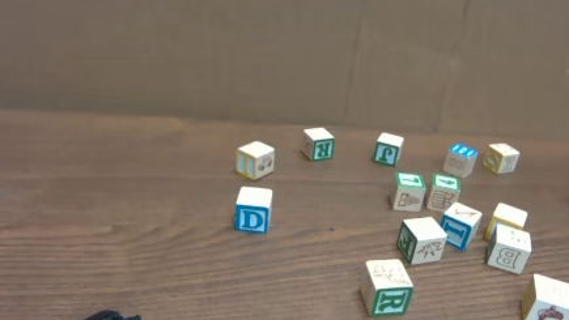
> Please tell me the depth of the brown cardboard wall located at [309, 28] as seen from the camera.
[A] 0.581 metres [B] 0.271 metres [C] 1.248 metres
[A]
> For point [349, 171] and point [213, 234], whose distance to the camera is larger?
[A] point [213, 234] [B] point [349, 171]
[B]
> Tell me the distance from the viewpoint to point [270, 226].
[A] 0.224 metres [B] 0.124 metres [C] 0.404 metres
[C]
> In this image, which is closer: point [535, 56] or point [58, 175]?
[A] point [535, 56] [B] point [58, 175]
[B]
